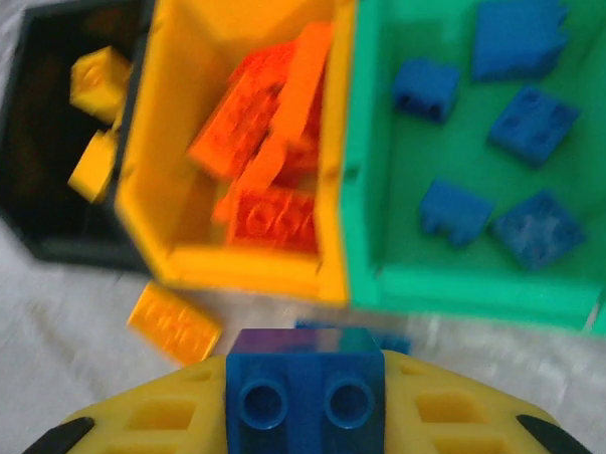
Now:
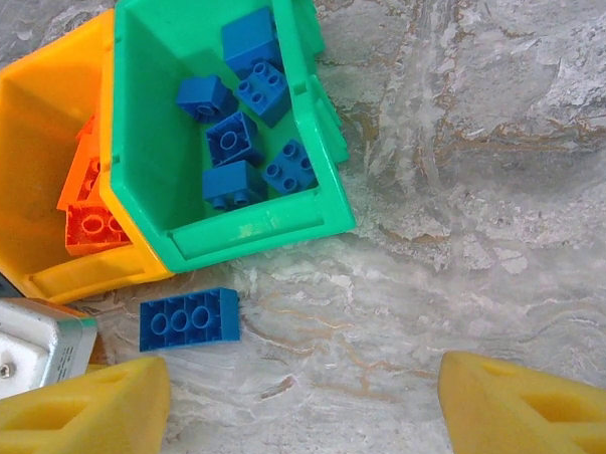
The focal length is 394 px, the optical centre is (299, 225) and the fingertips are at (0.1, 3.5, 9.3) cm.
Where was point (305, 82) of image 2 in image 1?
out of view
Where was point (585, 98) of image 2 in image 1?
out of view
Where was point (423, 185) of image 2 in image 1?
out of view
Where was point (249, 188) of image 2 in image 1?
[478, 232]
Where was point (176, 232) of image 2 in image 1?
[388, 269]
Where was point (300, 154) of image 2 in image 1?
[555, 212]
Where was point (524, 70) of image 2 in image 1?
out of view
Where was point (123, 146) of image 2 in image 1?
[363, 154]
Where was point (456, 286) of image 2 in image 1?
out of view
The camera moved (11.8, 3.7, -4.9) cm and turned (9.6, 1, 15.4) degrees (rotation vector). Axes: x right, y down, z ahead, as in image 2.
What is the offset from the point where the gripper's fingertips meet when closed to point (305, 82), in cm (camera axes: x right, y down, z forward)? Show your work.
In image 1: out of view, so can't triangulate
Depth by eye ≈ 18.5 cm
Right of the camera = (x - centre x) × depth / focal length = (305 - 299) × 18.5 / 394 = 0.3 cm
Down from the camera = (y - centre y) × depth / focal length = (82 - 225) × 18.5 / 394 = -6.7 cm
Offset = (right, down, depth) - fingertips = (0.3, -6.7, 18.5) - (0.1, 3.5, 9.3) = (0.2, -10.2, 9.2) cm
Between the fingers? no
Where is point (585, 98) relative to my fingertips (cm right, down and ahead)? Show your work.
In image 1: out of view, so can't triangulate
Depth by eye ≈ 20.7 cm
Right of the camera ≈ 15.2 cm
Down from the camera ≈ -6.8 cm
Offset = (right, down, depth) - fingertips = (15.2, -6.8, 20.7) - (0.1, 3.5, 9.3) = (15.1, -10.3, 11.4) cm
Between the fingers? no
